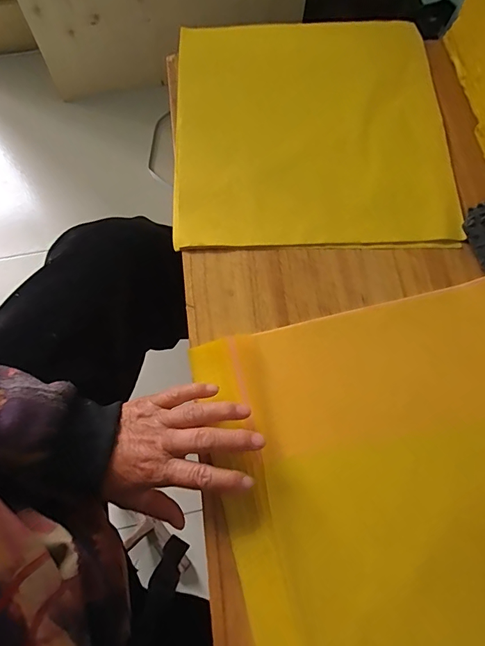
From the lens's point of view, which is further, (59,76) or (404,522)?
(59,76)

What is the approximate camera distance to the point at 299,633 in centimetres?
31.1

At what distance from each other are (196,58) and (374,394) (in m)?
0.417

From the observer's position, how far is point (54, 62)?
3.005ft

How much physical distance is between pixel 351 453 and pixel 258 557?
116 millimetres

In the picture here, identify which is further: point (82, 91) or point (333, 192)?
point (82, 91)

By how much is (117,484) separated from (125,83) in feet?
3.281

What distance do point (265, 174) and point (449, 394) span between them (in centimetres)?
28.8

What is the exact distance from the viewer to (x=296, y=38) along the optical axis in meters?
0.480

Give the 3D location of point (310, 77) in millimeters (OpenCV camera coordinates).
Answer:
(78, -283, 469)

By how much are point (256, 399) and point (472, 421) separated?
19.6 cm

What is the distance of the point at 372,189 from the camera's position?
1.441 feet

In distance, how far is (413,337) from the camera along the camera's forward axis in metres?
0.385

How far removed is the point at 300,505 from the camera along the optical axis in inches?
13.41

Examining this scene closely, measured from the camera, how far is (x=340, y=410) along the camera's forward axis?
37.1 centimetres

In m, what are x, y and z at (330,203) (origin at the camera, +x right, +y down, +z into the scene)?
(0.093, -0.127, 0.432)

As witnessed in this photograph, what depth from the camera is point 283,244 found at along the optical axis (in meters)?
0.415

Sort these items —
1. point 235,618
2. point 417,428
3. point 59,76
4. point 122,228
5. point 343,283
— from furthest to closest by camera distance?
1. point 59,76
2. point 122,228
3. point 343,283
4. point 417,428
5. point 235,618

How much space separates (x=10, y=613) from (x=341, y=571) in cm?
23.3

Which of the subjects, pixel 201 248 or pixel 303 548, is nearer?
pixel 303 548

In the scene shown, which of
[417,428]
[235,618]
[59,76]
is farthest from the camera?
[59,76]

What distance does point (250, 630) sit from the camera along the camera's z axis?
1.030 ft

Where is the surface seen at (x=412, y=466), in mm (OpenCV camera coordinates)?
(150, 127, 359)
